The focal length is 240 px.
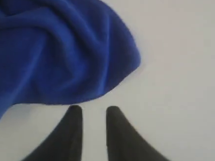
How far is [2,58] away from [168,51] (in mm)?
170

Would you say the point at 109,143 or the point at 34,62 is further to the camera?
the point at 34,62

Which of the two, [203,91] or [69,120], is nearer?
[69,120]

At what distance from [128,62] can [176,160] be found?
0.105 m

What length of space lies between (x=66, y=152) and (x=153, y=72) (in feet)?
0.585

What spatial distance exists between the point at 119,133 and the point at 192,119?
17.0 centimetres

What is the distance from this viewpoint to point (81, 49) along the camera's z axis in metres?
0.248

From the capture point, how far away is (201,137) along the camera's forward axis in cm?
24.2

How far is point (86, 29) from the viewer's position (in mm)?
241

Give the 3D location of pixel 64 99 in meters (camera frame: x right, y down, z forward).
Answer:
(-0.045, 0.020, 0.253)

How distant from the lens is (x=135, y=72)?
245mm

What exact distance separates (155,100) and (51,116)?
0.358 ft

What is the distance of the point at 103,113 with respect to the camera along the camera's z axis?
0.824 feet

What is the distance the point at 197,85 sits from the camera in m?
0.240

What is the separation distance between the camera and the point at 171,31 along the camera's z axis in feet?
0.788

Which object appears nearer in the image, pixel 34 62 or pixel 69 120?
pixel 69 120

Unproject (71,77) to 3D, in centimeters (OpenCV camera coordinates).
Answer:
(-3.7, -0.3, 24.7)

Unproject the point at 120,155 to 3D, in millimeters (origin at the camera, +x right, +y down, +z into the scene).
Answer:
(4, 23, 79)

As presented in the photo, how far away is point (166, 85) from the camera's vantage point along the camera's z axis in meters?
0.243

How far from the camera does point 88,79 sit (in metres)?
0.248

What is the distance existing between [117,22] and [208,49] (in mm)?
90
